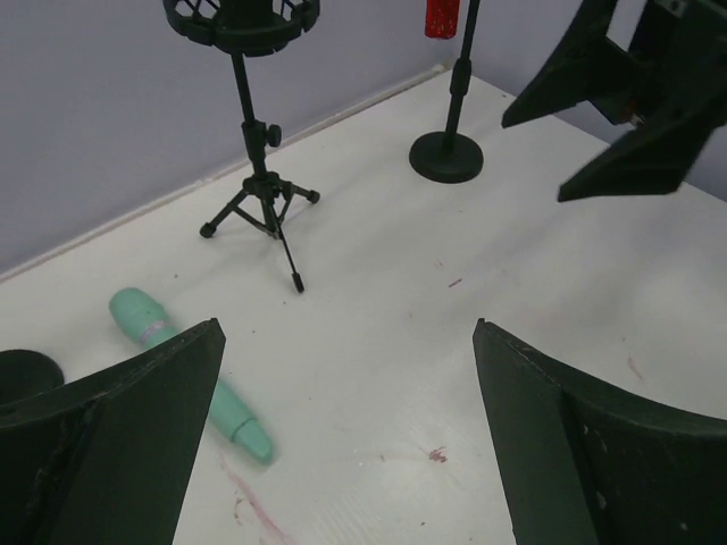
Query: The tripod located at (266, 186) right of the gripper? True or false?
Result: false
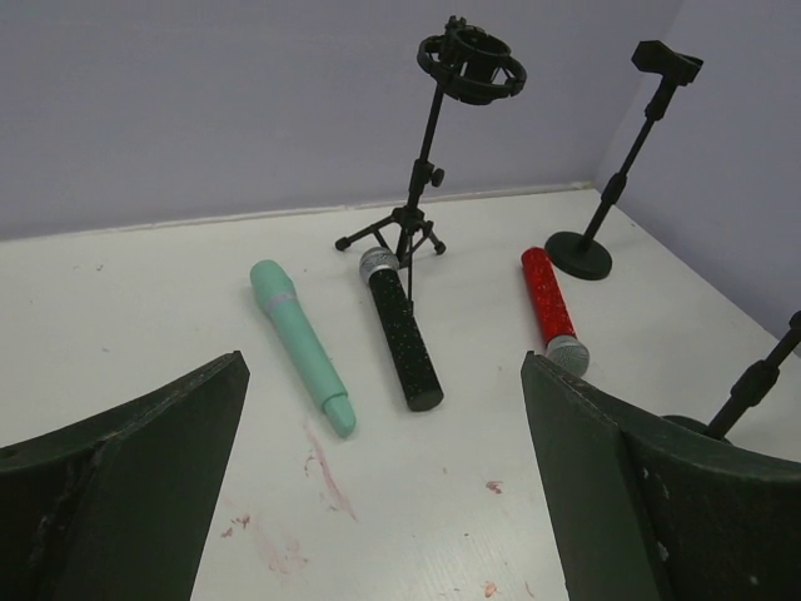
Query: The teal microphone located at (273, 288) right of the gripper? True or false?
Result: false
